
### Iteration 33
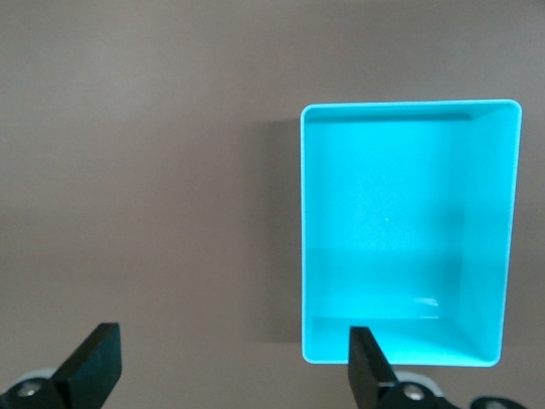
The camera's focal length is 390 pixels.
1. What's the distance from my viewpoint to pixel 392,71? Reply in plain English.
Measured from the camera, pixel 392,71 is 52.1 centimetres away.
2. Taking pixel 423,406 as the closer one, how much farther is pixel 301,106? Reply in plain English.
With pixel 423,406 set to zero depth, pixel 301,106 sits at 43.6 centimetres.
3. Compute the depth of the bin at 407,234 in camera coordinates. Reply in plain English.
The picture puts the bin at 407,234 at a depth of 56.2 centimetres.
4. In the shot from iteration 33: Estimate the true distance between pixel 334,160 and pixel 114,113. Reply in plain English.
The vector from pixel 334,160 to pixel 114,113 has a length of 32.3 centimetres.
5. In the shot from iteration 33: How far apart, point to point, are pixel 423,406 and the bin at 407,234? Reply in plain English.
In the real scene, pixel 423,406 and the bin at 407,234 are separated by 48.7 centimetres, point to point.

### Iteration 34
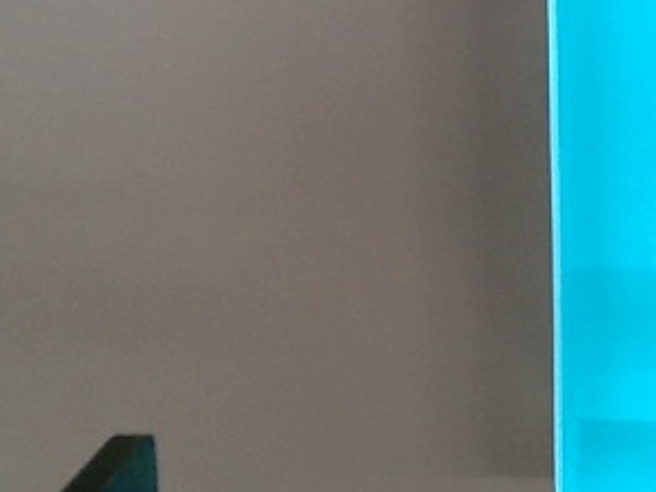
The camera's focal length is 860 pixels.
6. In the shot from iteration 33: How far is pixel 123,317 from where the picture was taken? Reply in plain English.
The range from the camera to pixel 123,317 is 61.3 centimetres.
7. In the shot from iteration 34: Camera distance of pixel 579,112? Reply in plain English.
Along the camera's viewing axis, pixel 579,112 is 52.1 centimetres out.
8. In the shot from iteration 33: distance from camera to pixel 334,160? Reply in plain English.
Relative to the camera, pixel 334,160 sits at a depth of 54.7 centimetres.
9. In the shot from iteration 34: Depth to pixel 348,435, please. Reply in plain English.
From where the picture was taken, pixel 348,435 is about 62.4 centimetres away.
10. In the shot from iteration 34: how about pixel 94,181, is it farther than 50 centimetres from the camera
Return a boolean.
true
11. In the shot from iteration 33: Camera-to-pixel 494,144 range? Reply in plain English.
Pixel 494,144 sits 48.0 centimetres from the camera.
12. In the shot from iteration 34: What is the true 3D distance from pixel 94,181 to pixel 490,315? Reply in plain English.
The actual distance between pixel 94,181 and pixel 490,315 is close to 28.2 centimetres.
